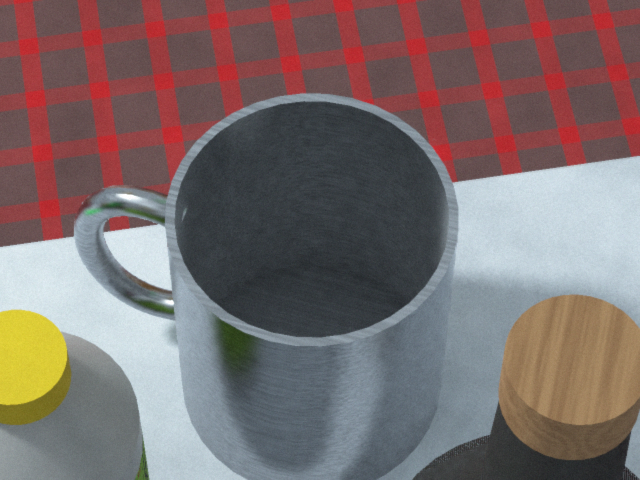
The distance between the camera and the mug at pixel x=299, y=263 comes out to 82.0 cm.
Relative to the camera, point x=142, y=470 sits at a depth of 69.8 cm.
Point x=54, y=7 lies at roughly 194.1 cm from the camera.
